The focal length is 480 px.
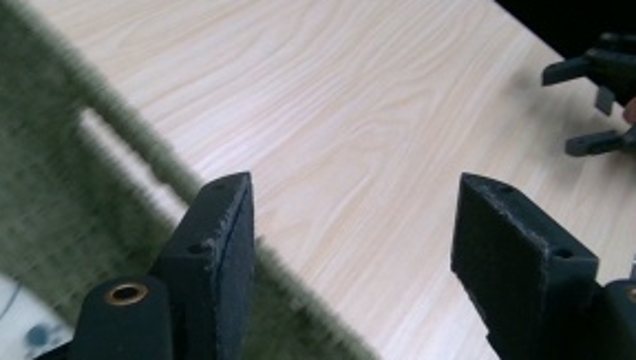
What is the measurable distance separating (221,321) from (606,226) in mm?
460

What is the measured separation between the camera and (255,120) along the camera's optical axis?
0.348 m

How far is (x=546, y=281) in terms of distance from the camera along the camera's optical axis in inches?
2.81

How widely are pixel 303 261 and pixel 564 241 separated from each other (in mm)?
239

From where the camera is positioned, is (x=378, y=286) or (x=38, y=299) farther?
(x=378, y=286)

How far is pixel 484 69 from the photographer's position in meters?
0.497

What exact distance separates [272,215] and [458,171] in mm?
175

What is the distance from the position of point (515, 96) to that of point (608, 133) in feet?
0.329

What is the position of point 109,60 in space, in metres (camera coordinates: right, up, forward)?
(-0.144, 0.082, 0.327)

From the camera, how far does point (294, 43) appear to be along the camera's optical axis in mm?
407

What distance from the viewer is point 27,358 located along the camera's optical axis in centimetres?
21.2

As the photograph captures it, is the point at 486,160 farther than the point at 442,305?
Yes

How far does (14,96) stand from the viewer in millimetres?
245

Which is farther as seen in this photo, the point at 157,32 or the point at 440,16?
the point at 440,16

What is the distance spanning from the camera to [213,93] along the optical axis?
13.61 inches

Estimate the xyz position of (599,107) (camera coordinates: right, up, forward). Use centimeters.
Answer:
(31.6, 8.2, 53.7)

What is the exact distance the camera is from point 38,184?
26.1cm

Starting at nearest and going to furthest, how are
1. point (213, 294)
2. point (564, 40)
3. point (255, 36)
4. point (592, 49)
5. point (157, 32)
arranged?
point (213, 294) → point (157, 32) → point (255, 36) → point (592, 49) → point (564, 40)

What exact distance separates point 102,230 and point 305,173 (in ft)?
0.457

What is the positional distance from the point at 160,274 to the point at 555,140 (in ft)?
1.600

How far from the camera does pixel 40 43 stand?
182 mm

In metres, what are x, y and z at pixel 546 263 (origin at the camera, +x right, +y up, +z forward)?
(0.034, -0.012, 0.071)

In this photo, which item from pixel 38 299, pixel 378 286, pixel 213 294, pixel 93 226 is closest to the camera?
pixel 213 294
